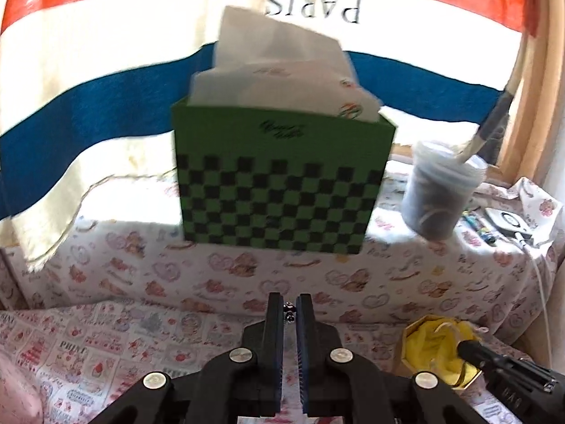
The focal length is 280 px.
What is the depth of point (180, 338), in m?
0.313
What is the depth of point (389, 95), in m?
0.268
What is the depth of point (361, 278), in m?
0.315
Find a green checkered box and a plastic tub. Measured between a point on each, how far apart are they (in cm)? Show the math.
Green checkered box: pixel (263, 177), depth ≈ 21.7 cm
Plastic tub: pixel (440, 186), depth ≈ 26.8 cm
Offset across the image ≈ 18.9 cm
Depth offset = 26.8 − 21.7 = 5.1 cm
Straight-line distance = √(offset across the image² + depth offset²) = √(18.9² + 5.1²) = 19.6 cm
